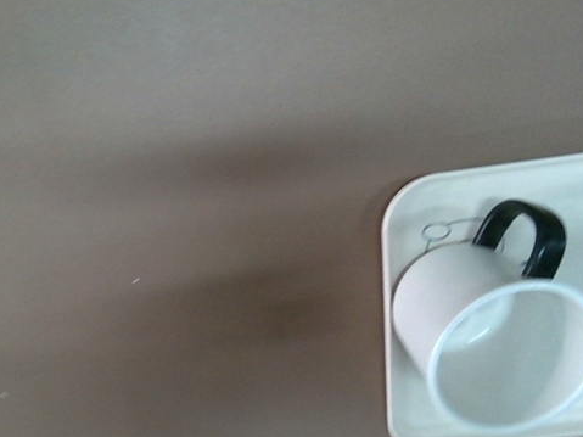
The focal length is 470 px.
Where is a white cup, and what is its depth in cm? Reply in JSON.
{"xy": [505, 343], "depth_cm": 34.7}
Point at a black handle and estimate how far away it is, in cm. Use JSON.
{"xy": [547, 256], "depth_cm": 26.1}
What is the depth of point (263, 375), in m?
0.360
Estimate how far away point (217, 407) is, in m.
0.370
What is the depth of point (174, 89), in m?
0.284
